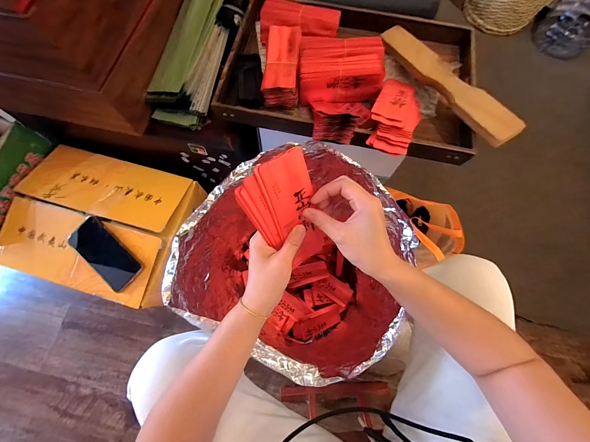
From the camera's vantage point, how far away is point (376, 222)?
0.913ft

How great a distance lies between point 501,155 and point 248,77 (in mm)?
1074

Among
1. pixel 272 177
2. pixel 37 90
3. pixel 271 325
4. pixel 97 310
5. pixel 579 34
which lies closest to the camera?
pixel 272 177

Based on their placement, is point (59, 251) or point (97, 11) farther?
point (59, 251)

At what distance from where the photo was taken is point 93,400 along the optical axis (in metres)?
0.74

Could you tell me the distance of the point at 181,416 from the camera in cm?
29.1

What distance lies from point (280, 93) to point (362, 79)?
0.487ft

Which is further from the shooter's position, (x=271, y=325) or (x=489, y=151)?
(x=489, y=151)

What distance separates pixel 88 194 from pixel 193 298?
38.4 cm

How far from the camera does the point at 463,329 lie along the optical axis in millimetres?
305

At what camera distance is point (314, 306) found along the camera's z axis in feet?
2.35

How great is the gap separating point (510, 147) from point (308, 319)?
106.9cm

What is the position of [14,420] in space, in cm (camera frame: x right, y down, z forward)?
(-80.2, 57.2, 72.9)

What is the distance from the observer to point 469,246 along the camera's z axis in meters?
0.97

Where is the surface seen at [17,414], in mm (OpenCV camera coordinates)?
(-796, 556, 732)

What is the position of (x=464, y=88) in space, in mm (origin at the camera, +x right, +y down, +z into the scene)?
(294, -231, 443)

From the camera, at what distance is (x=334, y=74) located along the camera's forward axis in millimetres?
444

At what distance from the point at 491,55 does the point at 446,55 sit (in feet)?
3.36

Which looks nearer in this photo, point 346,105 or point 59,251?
point 346,105

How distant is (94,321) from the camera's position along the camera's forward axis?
803 millimetres

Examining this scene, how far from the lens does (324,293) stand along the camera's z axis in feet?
2.38

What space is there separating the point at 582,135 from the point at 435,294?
1315 mm

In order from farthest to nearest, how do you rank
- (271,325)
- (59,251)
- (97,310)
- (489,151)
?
(489,151) → (97,310) → (271,325) → (59,251)
